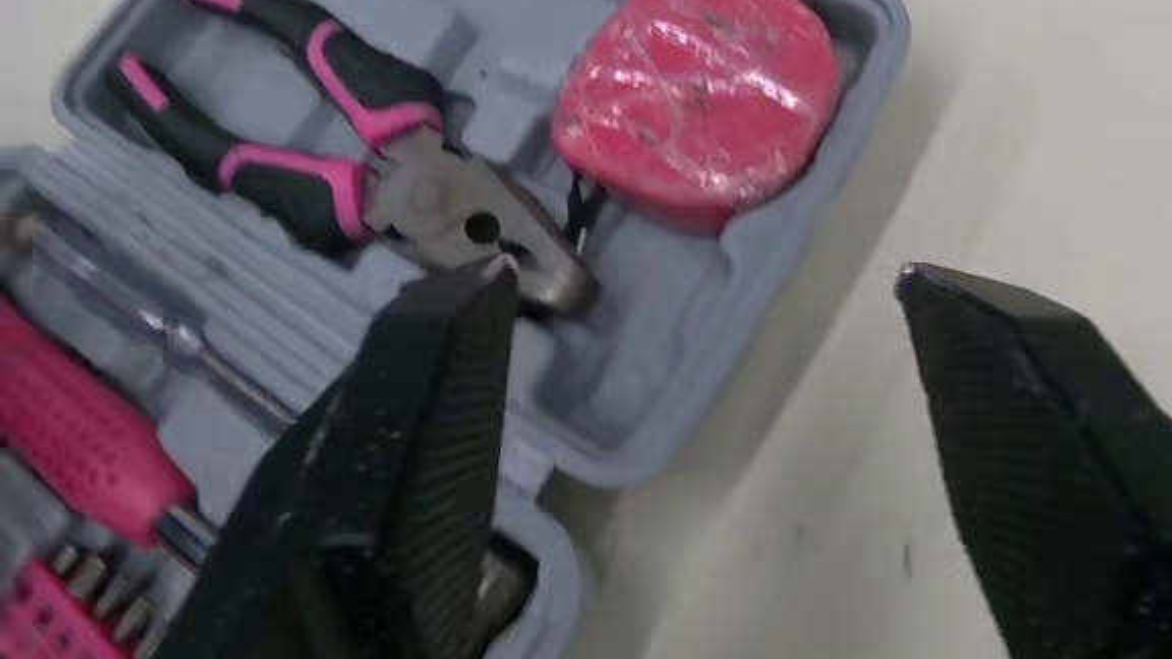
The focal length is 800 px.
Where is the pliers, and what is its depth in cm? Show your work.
Pixel: (432, 194)
Edges: (310, 249), (418, 69)
Span in the image = sqrt((418 - 310)**2 + (249 - 69)**2) = 210 px
Real span ~ 4.8 cm
Depth = focal length * real span / span in the image = 800 * 4.8 / 210 = 18.3 cm
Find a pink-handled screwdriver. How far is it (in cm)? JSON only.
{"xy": [84, 438], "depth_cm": 17.5}
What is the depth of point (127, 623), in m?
0.16
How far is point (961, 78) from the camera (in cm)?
17.5
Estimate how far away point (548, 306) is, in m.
0.16
